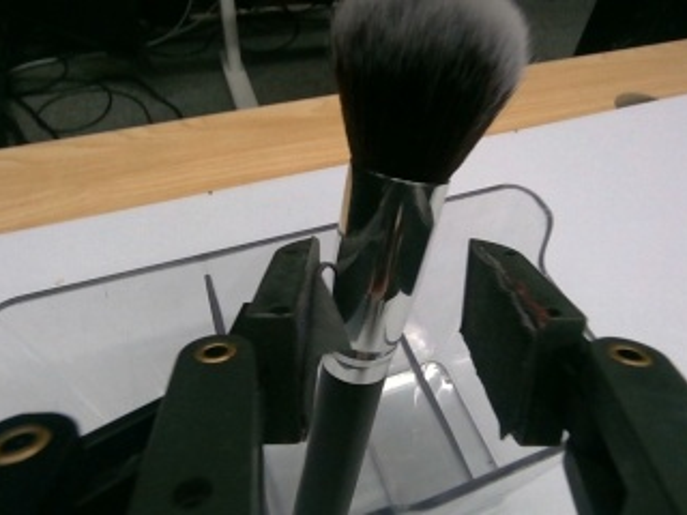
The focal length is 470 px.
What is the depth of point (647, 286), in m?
0.236
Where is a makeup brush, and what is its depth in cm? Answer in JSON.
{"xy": [432, 54], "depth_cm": 7.3}
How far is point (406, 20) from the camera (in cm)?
7.2
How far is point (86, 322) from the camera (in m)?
0.101
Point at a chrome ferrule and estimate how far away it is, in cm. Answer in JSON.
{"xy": [389, 209], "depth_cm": 8.8}
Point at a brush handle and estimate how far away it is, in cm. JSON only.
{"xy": [346, 402], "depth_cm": 9.4}
